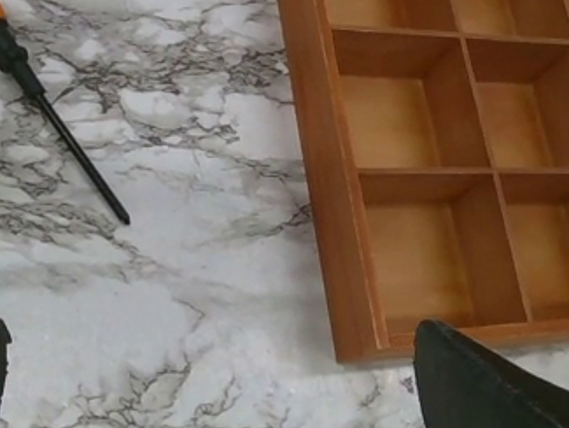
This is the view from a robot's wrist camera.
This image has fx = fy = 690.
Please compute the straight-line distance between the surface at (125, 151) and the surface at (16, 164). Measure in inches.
approx 2.2 inches
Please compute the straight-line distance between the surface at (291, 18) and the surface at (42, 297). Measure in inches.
approx 8.5 inches
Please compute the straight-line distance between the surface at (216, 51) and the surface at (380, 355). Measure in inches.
approx 7.8 inches
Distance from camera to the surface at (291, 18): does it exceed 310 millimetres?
Yes
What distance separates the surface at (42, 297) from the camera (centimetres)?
The camera is 32.4 centimetres from the surface at (42, 297).
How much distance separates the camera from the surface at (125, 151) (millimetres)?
The surface at (125, 151) sits about 365 millimetres away.
